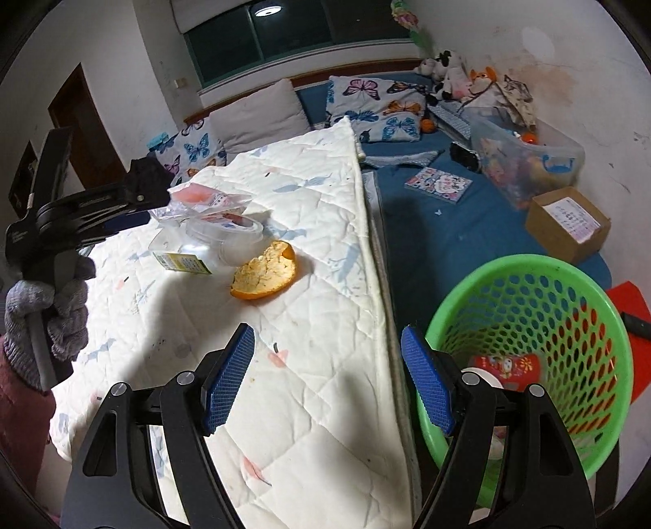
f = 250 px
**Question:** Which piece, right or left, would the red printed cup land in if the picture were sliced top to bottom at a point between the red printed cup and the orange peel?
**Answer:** right

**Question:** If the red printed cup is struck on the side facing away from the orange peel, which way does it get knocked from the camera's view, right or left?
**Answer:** left

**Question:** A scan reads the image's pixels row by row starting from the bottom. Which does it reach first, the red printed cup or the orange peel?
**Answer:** the red printed cup

